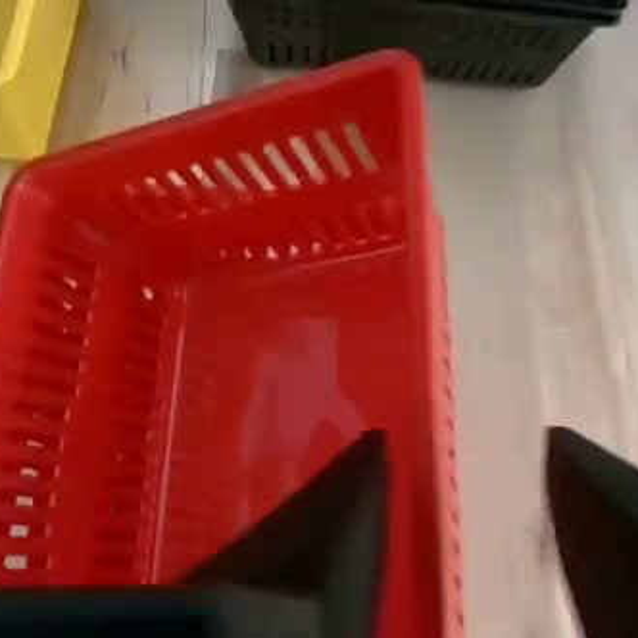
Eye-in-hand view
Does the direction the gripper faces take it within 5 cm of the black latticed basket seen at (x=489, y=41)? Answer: No
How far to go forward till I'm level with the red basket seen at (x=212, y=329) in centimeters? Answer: Approx. 8.1 cm
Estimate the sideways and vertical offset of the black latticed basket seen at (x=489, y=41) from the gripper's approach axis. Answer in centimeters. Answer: Right 1.9 cm; up 8.2 cm
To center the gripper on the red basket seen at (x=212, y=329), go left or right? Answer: Left
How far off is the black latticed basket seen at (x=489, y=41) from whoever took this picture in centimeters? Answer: Approx. 24.9 cm
